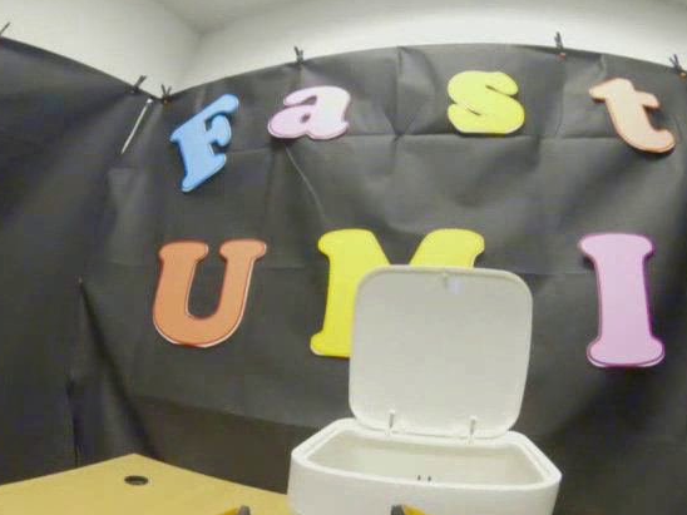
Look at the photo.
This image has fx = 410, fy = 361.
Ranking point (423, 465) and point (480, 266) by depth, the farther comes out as point (480, 266).
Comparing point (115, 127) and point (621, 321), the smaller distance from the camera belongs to point (621, 321).
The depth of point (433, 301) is 41.8 centimeters.
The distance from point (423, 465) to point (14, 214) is 115.5 centimeters.
